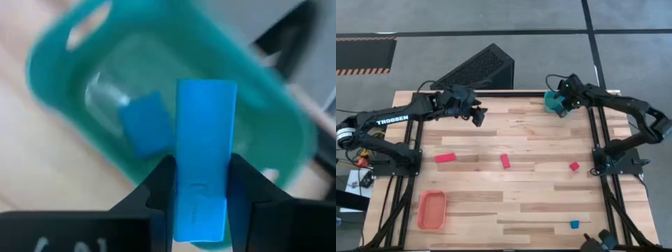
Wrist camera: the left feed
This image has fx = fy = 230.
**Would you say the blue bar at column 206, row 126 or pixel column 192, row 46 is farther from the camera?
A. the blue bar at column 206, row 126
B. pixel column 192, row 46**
B

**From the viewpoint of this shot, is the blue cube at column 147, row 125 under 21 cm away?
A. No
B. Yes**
B

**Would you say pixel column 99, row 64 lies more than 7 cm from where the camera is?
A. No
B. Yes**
B

